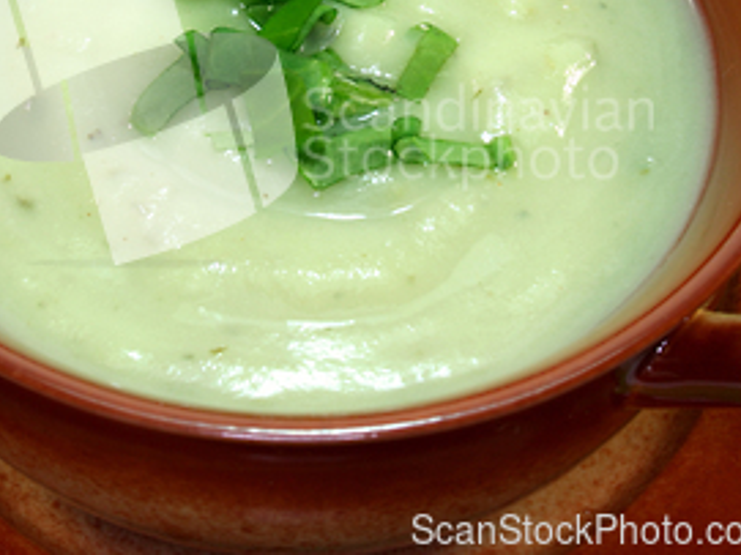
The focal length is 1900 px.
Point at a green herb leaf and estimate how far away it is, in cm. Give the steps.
Position in the image: (457, 151)
Endpoints: (395, 149), (515, 154)
Apparent size = sqrt((515 - 395)^2 + (154 - 149)^2) = 120 px
Real size: about 1.6 cm
Distance = focal length * real size / apparent size = 1900 * 1.6 / 120 = 25.3 cm
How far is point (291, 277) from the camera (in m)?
0.248
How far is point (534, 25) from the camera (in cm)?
27.6
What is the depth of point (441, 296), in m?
0.246
